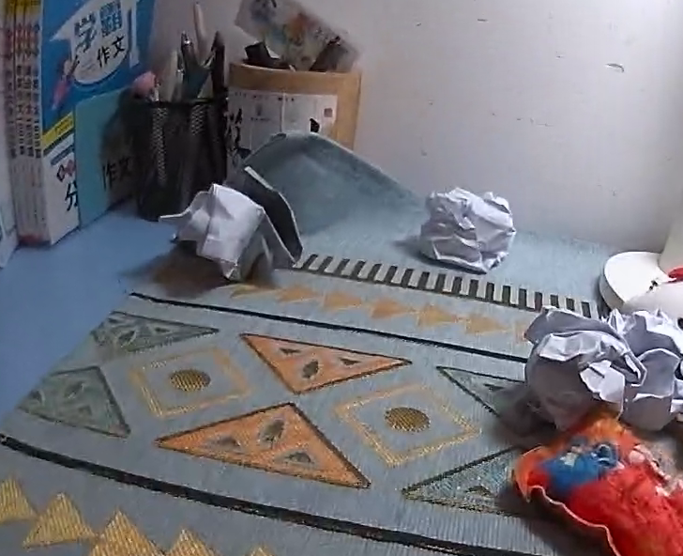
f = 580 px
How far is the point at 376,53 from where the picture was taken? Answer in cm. 41.6
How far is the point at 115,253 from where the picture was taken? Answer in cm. 37.5
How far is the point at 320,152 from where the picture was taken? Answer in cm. 37.8
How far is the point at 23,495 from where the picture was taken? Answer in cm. 18.0
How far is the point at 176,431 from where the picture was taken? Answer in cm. 21.8
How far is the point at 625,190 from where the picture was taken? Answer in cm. 40.8
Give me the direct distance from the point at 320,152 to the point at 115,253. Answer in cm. 15.2
